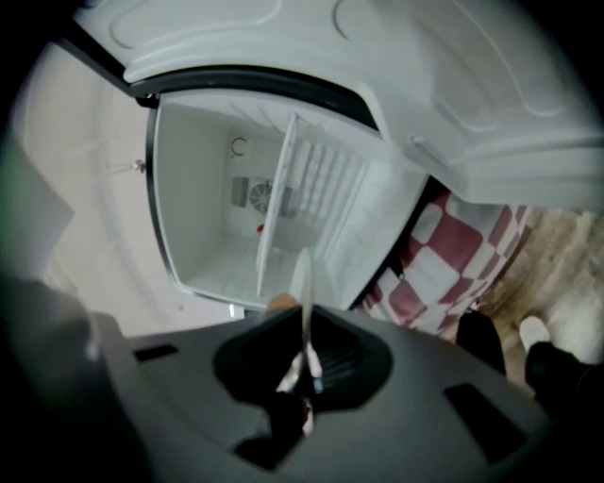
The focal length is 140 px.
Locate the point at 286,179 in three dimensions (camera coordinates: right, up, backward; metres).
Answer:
(-0.052, 0.158, -0.361)

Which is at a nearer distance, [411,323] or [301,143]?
[411,323]

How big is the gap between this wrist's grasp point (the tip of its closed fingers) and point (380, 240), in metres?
0.22

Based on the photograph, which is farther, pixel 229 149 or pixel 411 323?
pixel 229 149

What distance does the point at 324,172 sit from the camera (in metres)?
0.35

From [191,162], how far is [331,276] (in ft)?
1.48

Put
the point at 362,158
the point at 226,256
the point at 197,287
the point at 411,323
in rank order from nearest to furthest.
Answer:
the point at 411,323, the point at 197,287, the point at 362,158, the point at 226,256

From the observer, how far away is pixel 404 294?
0.745ft

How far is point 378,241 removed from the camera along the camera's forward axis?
265mm

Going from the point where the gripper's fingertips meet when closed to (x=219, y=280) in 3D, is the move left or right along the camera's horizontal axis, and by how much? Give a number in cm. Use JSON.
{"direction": "left", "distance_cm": 20.5}

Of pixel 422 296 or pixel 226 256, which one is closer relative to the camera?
pixel 422 296

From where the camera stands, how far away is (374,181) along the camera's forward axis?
1.003 ft

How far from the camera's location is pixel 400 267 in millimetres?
247

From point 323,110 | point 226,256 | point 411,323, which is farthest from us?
point 226,256

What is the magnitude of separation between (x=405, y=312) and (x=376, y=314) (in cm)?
8.0

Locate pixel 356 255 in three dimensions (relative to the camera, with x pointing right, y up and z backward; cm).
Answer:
(12.2, -4.0, -33.2)

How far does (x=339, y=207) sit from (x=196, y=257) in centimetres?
41.4

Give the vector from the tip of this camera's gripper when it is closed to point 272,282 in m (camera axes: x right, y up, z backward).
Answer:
(-0.081, -0.063, -0.254)

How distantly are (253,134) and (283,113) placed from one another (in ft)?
0.63

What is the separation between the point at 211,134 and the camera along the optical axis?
22.9 cm

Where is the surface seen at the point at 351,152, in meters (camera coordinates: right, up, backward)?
(0.107, 0.202, -0.294)

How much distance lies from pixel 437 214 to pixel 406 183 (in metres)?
0.08

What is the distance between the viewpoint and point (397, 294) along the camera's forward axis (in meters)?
0.24

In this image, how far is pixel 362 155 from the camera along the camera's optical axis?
0.27m

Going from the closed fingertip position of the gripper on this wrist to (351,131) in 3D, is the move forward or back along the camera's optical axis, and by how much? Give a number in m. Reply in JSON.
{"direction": "forward", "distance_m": 0.052}

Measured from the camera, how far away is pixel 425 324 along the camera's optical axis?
19.8 centimetres

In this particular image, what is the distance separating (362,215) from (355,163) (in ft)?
0.47
